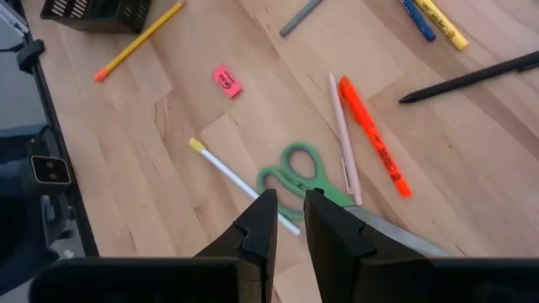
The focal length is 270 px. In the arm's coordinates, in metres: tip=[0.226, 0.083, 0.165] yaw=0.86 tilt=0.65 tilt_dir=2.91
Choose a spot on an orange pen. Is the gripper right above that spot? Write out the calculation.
Orange pen: pixel (350, 99)
Spot straight below the gripper: (337, 208)
Gap right in the image ≈ 0.020 m
Gap up in the image ≈ 0.111 m
Image right, in the arm's axes = (cos(yaw), sin(yaw)) = (cos(0.86), sin(0.86)) = (0.652, 0.758)
Image up, in the arm's axes = (-sin(yaw), cos(yaw)) = (-0.758, 0.652)
Move = gap right × image right + gap up × image up = 0.020 × (0.652, 0.758) + 0.111 × (-0.758, 0.652) = (-0.071, 0.088) m
Goal = tip + move = (0.226, 0.083) + (-0.071, 0.088) = (0.155, 0.171) m
Distance to move = √((-0.071)² + 0.088²) = 0.113 m
Lined up (within 0.02 m)? 0.113 ≥ 0.02, so no
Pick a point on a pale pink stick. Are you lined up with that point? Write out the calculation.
Pale pink stick: pixel (354, 186)
Spot straight below the gripper: (337, 208)
Gap right in the image ≈ 0.018 m
Gap up in the image ≈ 0.021 m
Image right, in the arm's axes = (cos(yaw), sin(yaw)) = (cos(0.86), sin(0.86)) = (0.652, 0.758)
Image up, in the arm's axes = (-sin(yaw), cos(yaw)) = (-0.758, 0.652)
Move = gap right × image right + gap up × image up = 0.018 × (0.652, 0.758) + 0.021 × (-0.758, 0.652) = (-0.004, 0.027) m
Goal = tip + move = (0.226, 0.083) + (-0.004, 0.027) = (0.222, 0.110) m
Distance to move = √((-0.004)² + 0.027²) = 0.027 m
Lined up (within 0.02 m)? 0.027 ≥ 0.02, so no
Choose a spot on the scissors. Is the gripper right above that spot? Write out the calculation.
Scissors: pixel (295, 181)
Spot straight below the gripper: (337, 208)
Gap right in the image ≈ -0.041 m
Gap up in the image ≈ 0.028 m
Image right, in the arm's axes = (cos(yaw), sin(yaw)) = (cos(0.86), sin(0.86)) = (0.652, 0.758)
Image up, in the arm's axes = (-sin(yaw), cos(yaw)) = (-0.758, 0.652)
Move = gap right × image right + gap up × image up = -0.041 × (0.652, 0.758) + 0.028 × (-0.758, 0.652) = (-0.048, -0.013) m
Goal = tip + move = (0.226, 0.083) + (-0.048, -0.013) = (0.178, 0.070) m
Distance to move = √((-0.048)² + (-0.013)²) = 0.050 m
Lined up (within 0.02 m)? 0.050 ≥ 0.02, so no
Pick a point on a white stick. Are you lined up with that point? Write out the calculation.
White stick: pixel (197, 146)
Spot straight below the gripper: (337, 208)
Gap right in the image ≈ -0.160 m
Gap up in the image ≈ 0.074 m
Image right, in the arm's axes = (cos(yaw), sin(yaw)) = (cos(0.86), sin(0.86)) = (0.652, 0.758)
Image up, in the arm's axes = (-sin(yaw), cos(yaw)) = (-0.758, 0.652)
Move = gap right × image right + gap up × image up = -0.160 × (0.652, 0.758) + 0.074 × (-0.758, 0.652) = (-0.160, -0.073) m
Goal = tip + move = (0.226, 0.083) + (-0.160, -0.073) = (0.066, 0.010) m
Distance to move = √((-0.160)² + (-0.073)²) = 0.176 m
Lined up (within 0.02 m)? 0.176 ≥ 0.02, so no
